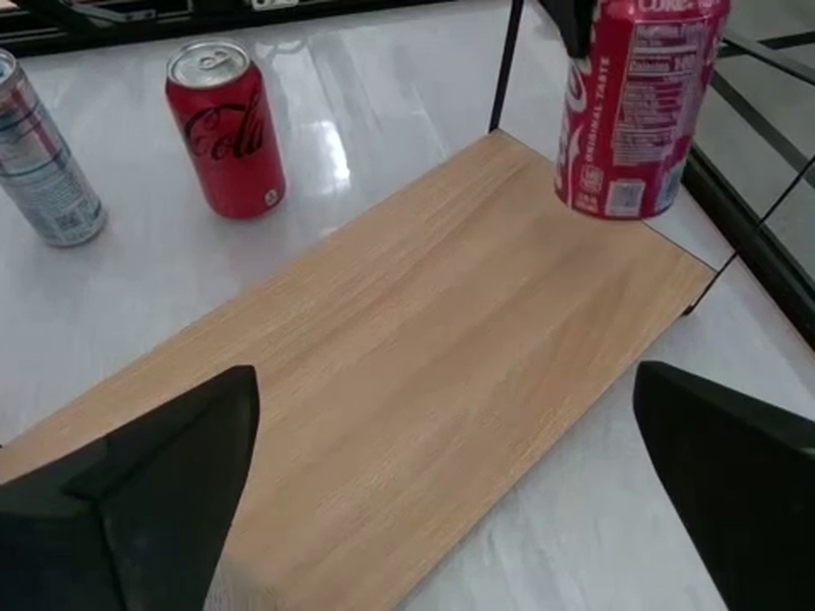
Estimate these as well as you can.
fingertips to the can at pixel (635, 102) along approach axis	19 centimeters
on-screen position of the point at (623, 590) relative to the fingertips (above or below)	below
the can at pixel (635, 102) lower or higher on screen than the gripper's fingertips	higher
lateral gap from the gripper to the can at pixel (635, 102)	right: 11 centimeters
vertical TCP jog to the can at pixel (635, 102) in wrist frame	up: 6 centimeters
